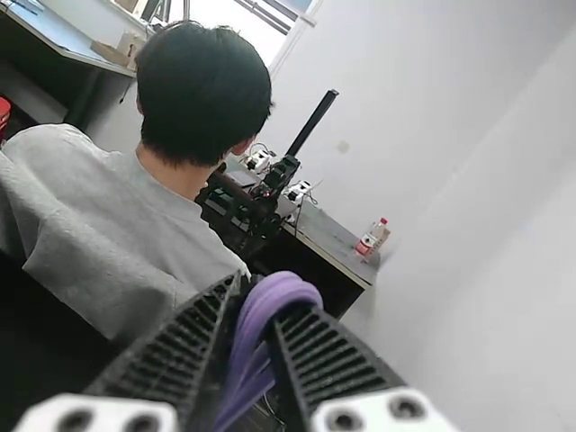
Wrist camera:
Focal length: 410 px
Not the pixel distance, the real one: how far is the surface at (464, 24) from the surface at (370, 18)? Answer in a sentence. The distance is about 0.46 m.
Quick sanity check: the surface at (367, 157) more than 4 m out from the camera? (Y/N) N
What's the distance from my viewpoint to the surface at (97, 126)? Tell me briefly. Looks like 2.65 m.
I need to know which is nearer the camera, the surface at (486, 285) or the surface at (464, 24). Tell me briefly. the surface at (486, 285)
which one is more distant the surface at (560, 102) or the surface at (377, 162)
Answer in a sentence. The surface at (377, 162) is more distant.
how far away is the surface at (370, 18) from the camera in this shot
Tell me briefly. About 2.13 m from the camera.
